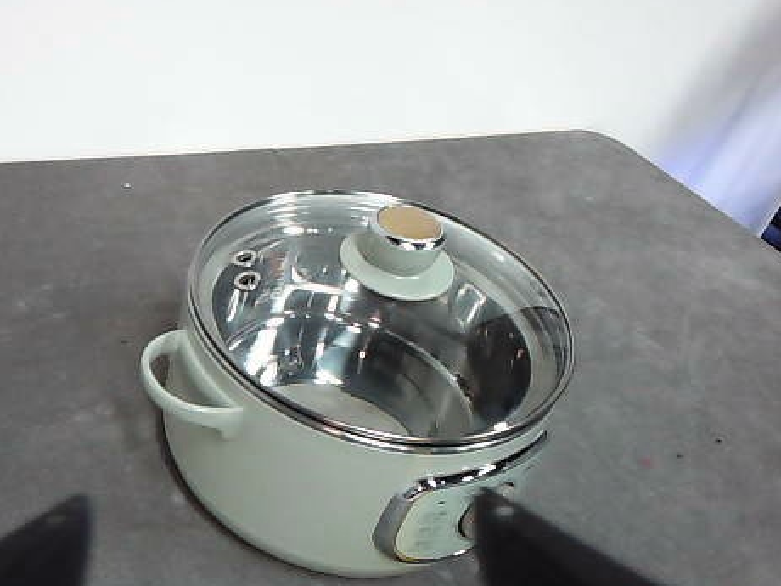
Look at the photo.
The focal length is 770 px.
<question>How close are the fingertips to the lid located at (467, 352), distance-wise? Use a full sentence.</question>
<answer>The lid located at (467, 352) is located 17.6 in from the end effector's fingertips.</answer>
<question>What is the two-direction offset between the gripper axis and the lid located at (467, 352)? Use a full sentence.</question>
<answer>The in-plane displacement from the gripper axis to the lid located at (467, 352) amounts to 5.3 in to the right and 4.6 in down.</answer>
